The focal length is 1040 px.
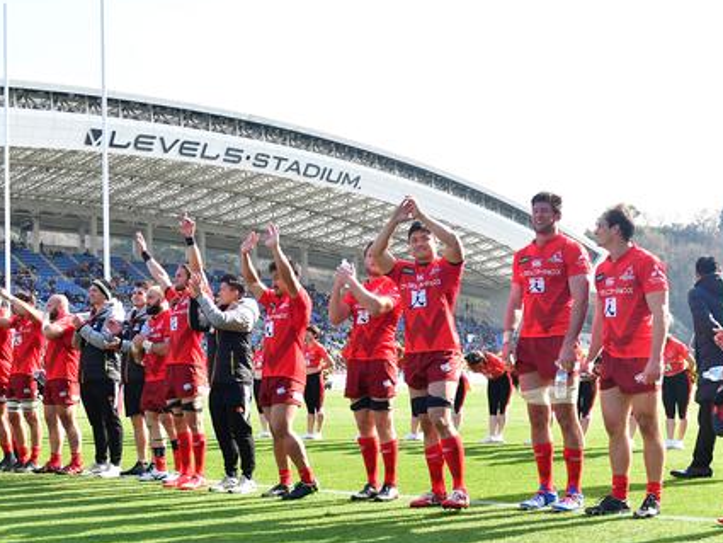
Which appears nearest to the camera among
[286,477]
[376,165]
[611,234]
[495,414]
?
[611,234]

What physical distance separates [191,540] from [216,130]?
45.3 meters

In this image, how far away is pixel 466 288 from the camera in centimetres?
7314

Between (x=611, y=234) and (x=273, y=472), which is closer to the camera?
(x=611, y=234)

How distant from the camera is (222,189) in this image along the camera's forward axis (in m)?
52.6

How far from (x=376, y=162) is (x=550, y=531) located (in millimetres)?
50558

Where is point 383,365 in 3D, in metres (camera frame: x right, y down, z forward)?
(0.17, 0.73, 8.13)

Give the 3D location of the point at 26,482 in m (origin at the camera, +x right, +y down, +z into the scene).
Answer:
(-3.27, 2.06, 10.10)

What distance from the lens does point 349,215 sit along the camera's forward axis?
57503 millimetres

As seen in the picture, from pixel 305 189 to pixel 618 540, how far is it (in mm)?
47818

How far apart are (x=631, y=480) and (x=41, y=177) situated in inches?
1738

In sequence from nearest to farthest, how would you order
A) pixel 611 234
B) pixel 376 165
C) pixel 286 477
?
pixel 611 234 < pixel 286 477 < pixel 376 165

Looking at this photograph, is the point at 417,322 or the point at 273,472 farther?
the point at 273,472

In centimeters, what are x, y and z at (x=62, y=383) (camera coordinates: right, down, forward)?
(-317, 119, 1103)

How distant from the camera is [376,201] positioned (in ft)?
180

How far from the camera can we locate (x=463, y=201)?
59802 mm

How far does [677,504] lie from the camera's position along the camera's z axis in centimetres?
757

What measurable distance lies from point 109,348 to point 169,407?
59.4 inches

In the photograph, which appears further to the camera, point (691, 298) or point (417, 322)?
point (691, 298)

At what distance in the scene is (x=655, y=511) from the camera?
6815 millimetres

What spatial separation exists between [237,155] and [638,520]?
143 ft

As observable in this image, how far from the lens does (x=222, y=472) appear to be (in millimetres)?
10847

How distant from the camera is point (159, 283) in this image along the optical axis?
1050 centimetres
